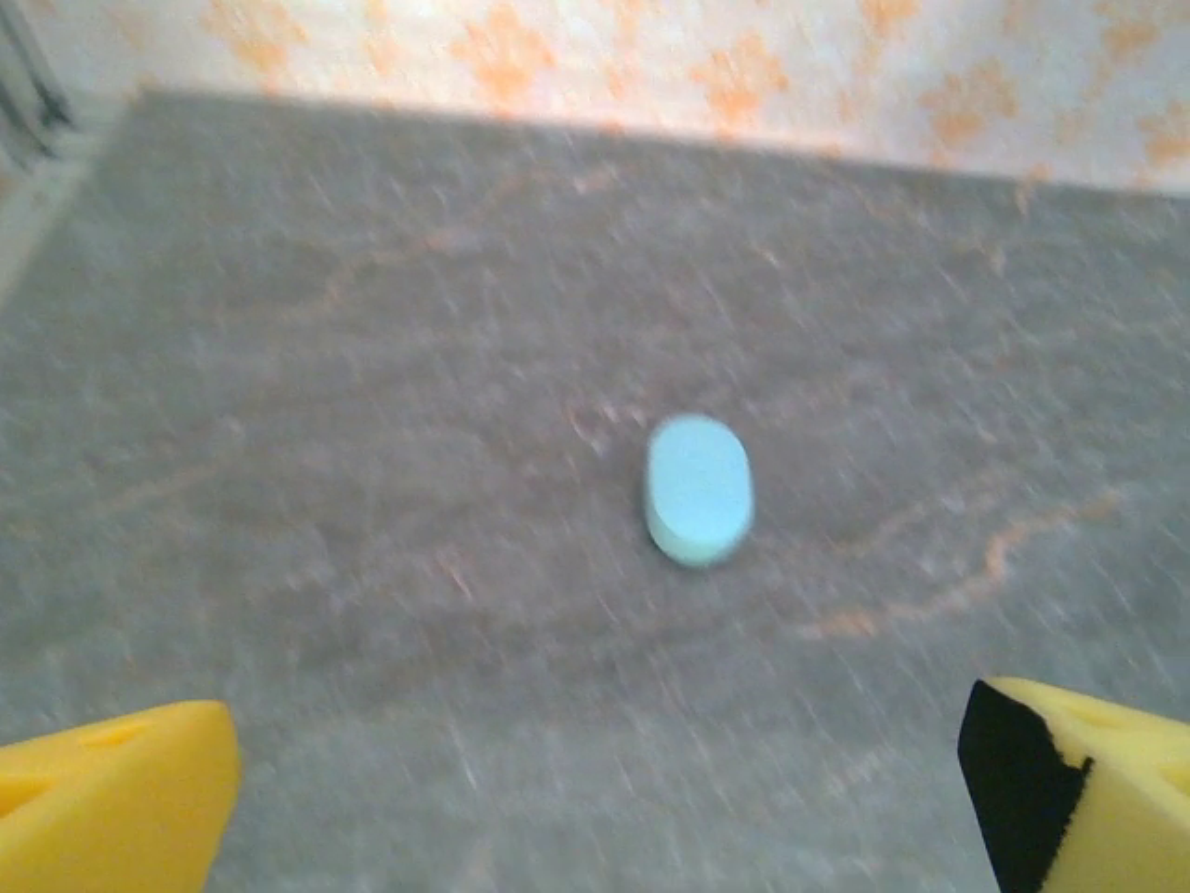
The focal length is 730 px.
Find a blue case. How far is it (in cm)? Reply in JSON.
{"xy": [698, 490], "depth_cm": 28.4}
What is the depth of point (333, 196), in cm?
39.8
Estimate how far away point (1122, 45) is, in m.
0.417
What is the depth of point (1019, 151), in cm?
46.8
